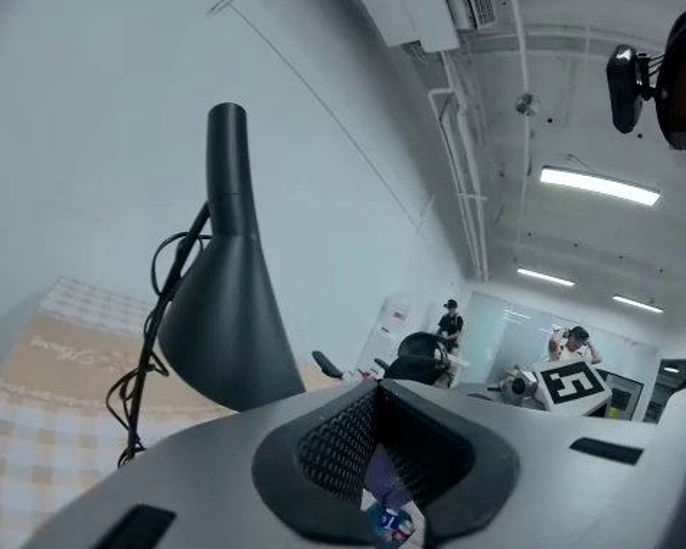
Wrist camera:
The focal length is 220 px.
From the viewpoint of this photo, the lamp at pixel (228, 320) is 0.163 meters away.
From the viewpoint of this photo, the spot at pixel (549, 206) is 2.578 meters away.
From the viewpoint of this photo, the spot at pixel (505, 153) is 2.354 meters away.
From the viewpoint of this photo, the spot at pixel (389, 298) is 2.350 meters away.
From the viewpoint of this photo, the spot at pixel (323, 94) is 1.176 meters away.
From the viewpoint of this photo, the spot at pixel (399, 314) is 2.237 meters away.
